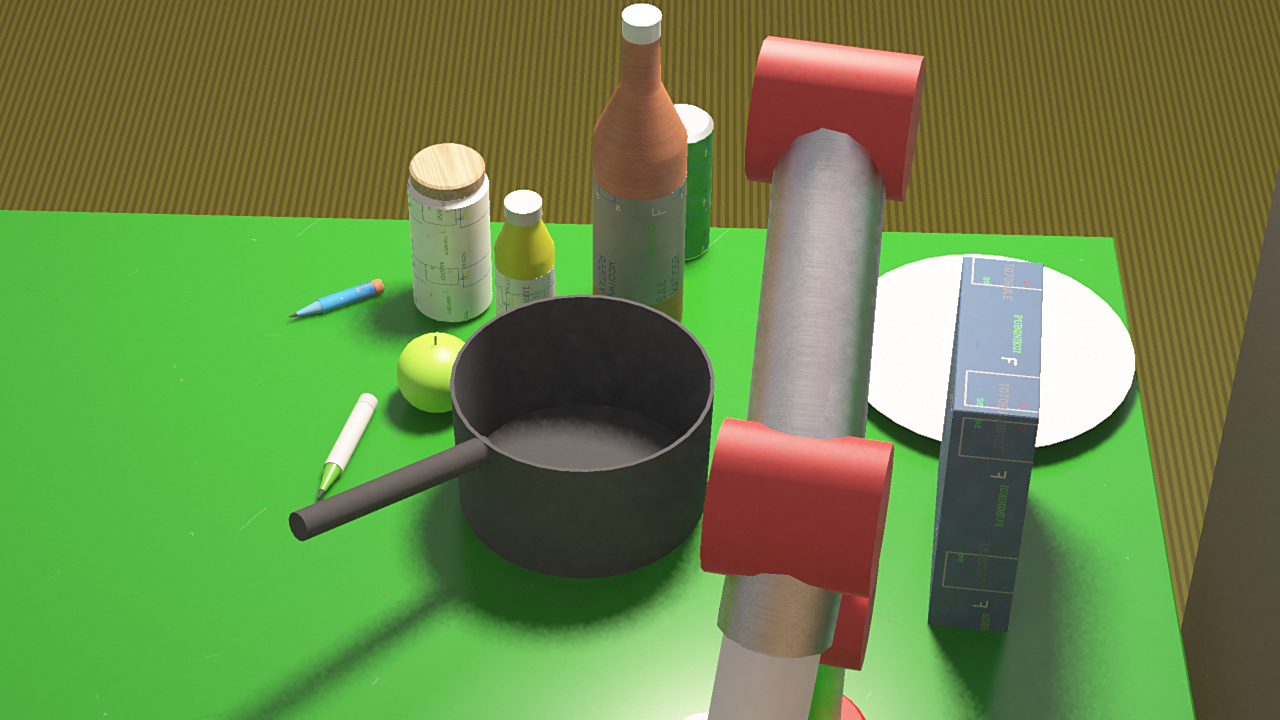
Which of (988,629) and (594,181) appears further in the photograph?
(594,181)

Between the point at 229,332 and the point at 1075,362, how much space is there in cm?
70.2

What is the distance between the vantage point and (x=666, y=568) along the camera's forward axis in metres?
2.04

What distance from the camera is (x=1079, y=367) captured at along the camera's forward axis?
220.5cm

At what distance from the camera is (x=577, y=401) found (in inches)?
85.31

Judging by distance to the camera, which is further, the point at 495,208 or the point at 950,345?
the point at 495,208

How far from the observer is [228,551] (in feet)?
6.71

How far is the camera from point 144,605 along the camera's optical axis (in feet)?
6.57

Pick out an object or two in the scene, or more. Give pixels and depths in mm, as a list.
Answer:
- marker (348,440): 2118 mm
- pot (566,415): 2159 mm

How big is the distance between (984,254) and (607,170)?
38.5cm

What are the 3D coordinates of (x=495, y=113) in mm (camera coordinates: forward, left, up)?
(3901, 210, 358)

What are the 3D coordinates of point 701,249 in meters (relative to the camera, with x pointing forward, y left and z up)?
(2.309, -0.053, 0.095)

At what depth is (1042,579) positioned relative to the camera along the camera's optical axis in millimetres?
2034

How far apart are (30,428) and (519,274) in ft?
1.34

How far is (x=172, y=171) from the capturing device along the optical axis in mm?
3790

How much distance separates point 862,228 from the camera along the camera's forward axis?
4.671 ft

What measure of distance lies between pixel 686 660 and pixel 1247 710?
65.2 cm

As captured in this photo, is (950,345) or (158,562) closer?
(158,562)
